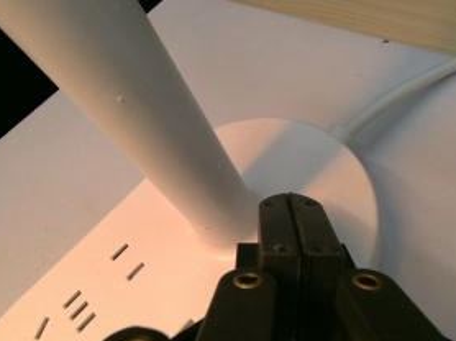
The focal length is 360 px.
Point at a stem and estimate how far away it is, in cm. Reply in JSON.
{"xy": [132, 99], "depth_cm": 7.2}
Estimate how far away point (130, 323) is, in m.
0.122
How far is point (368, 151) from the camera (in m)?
0.165
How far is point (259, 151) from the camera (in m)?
0.145
